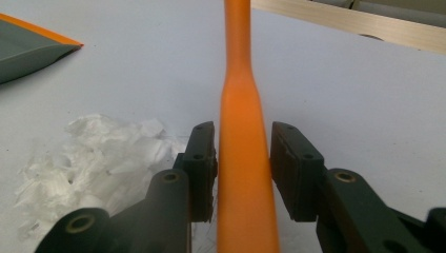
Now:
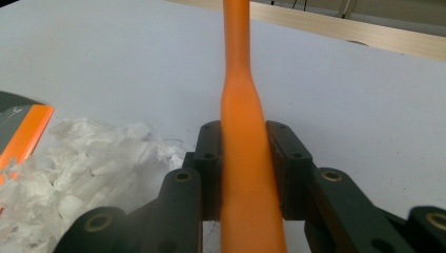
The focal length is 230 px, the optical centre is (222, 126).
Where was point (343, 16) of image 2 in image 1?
[351, 5]
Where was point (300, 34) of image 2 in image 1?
[312, 27]
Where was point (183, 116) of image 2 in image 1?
[196, 113]
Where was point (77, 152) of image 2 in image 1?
[92, 149]
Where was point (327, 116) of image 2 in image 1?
[342, 115]
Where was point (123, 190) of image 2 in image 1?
[140, 189]
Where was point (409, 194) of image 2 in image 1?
[425, 196]
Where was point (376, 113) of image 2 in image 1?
[391, 112]
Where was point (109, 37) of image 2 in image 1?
[117, 29]
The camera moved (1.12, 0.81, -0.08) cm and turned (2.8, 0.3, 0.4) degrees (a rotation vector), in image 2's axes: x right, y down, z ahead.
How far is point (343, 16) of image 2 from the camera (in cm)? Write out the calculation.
In image 1: (351, 5)
Lens distortion: small
Corrected for the turn = (351, 5) rotated by (-2.8, -0.3, -0.4) degrees = (346, 18)
Disparity in x = 346 − 343 = 3 px, too small to triangulate
Depth ≈ 121.2 cm
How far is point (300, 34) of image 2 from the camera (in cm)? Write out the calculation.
In image 1: (312, 27)
Lens distortion: small
Corrected for the turn = (312, 27) rotated by (-2.8, -0.3, -0.4) degrees = (308, 40)
Disparity in x = 308 − 300 = 8 px, too small to triangulate
Depth ≈ 28.9 cm
